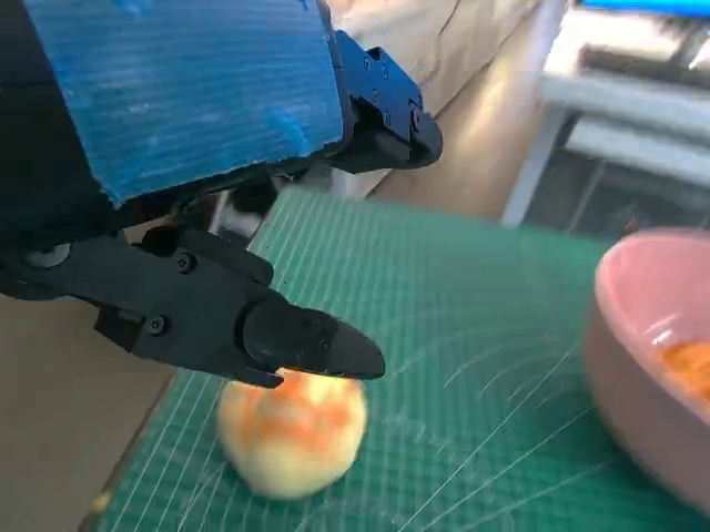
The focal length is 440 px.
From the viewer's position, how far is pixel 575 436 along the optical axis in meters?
0.27

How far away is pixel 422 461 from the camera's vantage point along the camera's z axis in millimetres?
247

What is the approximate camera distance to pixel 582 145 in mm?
914

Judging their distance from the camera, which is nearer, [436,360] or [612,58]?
[436,360]

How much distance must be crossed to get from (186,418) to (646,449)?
0.24 m

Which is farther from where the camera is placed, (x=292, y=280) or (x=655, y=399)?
(x=292, y=280)

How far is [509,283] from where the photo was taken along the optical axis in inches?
15.20

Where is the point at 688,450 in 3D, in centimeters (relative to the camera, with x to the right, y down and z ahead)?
(14.5, 7.9, 18.7)

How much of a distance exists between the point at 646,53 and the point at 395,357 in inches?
41.11

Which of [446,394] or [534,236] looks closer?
[446,394]

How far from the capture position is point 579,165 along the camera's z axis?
1105 millimetres

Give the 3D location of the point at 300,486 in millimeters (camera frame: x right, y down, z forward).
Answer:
(-25, 103, 205)

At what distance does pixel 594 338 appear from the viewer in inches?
9.25

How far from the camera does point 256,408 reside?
0.694 feet

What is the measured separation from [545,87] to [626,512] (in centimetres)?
85.0

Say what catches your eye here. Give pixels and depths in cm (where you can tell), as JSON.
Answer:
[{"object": "pink bowl", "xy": [655, 355]}, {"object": "round bread", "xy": [291, 436], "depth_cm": 20.2}]

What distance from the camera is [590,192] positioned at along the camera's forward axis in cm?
114.2

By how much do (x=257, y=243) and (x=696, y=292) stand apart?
33.5cm
